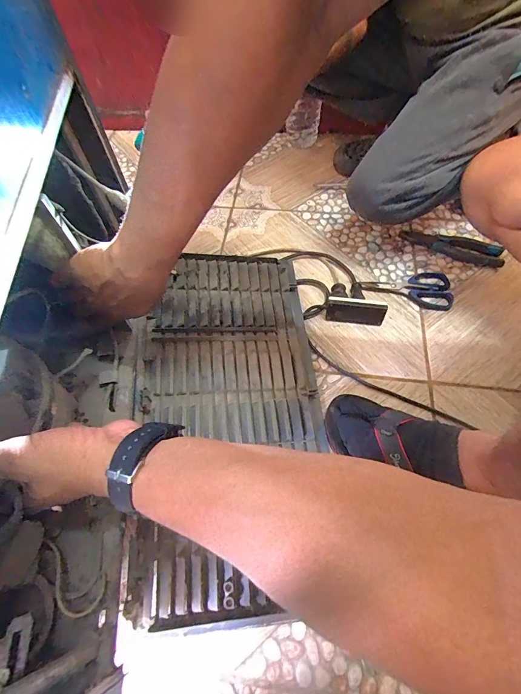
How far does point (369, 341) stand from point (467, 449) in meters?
0.246

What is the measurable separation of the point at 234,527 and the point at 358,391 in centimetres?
40.2

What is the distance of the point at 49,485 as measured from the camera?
25.2 cm

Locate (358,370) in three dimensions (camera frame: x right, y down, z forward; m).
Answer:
(0.166, 0.041, 0.572)

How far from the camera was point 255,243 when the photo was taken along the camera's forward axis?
729 mm

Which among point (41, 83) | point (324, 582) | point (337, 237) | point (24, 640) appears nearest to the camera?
point (324, 582)

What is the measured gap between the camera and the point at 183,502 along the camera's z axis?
214 millimetres

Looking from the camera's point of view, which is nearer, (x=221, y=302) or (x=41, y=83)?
(x=41, y=83)

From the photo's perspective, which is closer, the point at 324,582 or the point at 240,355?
the point at 324,582

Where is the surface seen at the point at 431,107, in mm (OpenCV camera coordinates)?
(261, -365, 515)

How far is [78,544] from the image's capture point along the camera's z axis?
38.0 centimetres

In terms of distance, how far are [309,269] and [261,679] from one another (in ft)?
2.034

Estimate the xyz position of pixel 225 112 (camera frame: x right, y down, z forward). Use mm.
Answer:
(-23, -154, 222)

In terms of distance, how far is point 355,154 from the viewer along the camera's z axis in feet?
2.648

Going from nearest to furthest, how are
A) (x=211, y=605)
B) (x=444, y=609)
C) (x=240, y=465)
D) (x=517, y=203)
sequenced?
(x=444, y=609)
(x=240, y=465)
(x=211, y=605)
(x=517, y=203)

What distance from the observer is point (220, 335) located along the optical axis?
0.552 metres

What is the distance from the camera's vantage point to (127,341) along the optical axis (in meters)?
0.496

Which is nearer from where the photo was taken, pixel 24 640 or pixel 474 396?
pixel 24 640

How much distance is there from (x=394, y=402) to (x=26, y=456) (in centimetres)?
48.6

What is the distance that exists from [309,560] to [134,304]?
0.296 m

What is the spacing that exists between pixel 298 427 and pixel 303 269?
0.330 metres

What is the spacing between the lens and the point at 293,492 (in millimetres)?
193

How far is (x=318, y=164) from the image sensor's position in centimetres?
86.0
